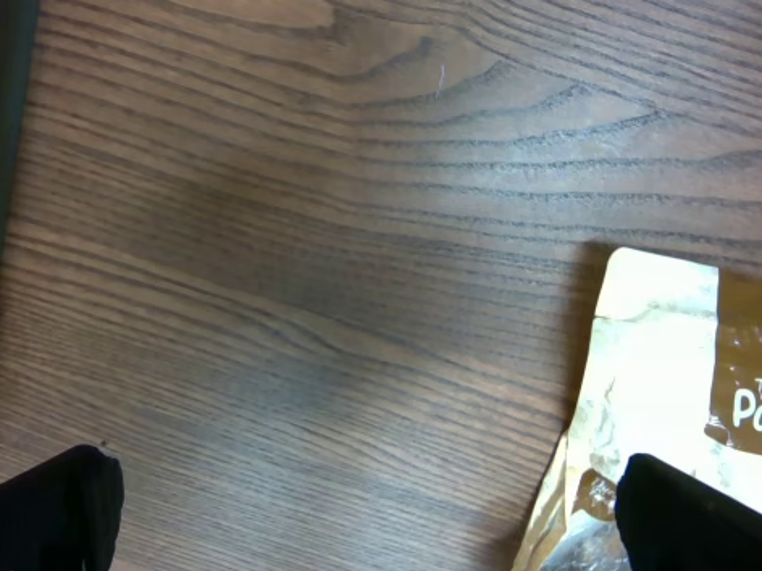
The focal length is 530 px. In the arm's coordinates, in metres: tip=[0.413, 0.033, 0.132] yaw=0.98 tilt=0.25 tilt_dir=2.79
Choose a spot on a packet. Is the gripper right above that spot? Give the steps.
Packet: at (728, 387)
Spot straight below the gripper: (381, 301)
Gap right in the picture ≈ 0.128 m
Gap up in the picture ≈ -0.021 m
Picture right, in the arm's axes = (cos(yaw), sin(yaw)) = (cos(0.98), sin(0.98)) = (0.557, 0.830)
Picture up, in the arm's axes = (-sin(yaw), cos(yaw)) = (-0.830, 0.557)
Move = gap right × picture right + gap up × picture up = 0.128 × (0.557, 0.830) + (-0.021) × (-0.830, 0.557) = (0.089, 0.095) m
Goal = tip + move = (0.413, 0.033) + (0.089, 0.095) = (0.502, 0.128) m
Length of the move = √(0.089² + 0.095²) = 0.130 m
Lined up (within 0.02 m)? 0.130 ≥ 0.02, so no
